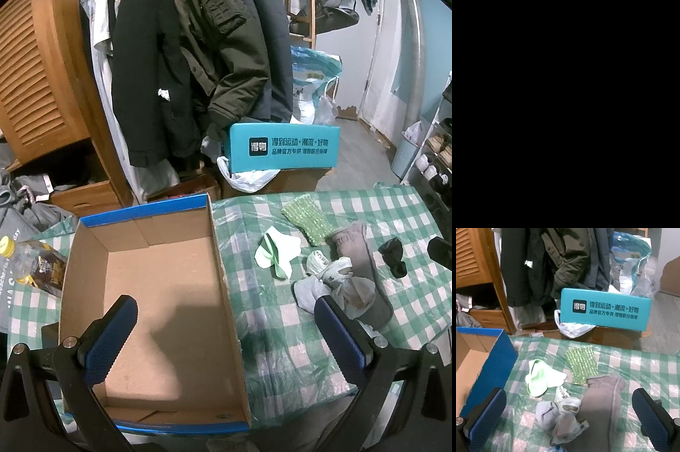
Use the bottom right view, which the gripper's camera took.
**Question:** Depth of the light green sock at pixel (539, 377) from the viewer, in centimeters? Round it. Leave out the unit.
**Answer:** 34

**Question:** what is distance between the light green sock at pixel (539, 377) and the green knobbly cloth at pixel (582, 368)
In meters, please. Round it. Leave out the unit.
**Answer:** 0.11

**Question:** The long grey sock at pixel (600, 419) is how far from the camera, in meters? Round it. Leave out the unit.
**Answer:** 0.27

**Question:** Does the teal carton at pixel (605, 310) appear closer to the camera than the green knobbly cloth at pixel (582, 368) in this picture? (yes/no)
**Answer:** No

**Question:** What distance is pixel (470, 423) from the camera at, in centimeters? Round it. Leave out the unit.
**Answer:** 6

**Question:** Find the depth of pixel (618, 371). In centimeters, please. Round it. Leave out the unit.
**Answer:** 38

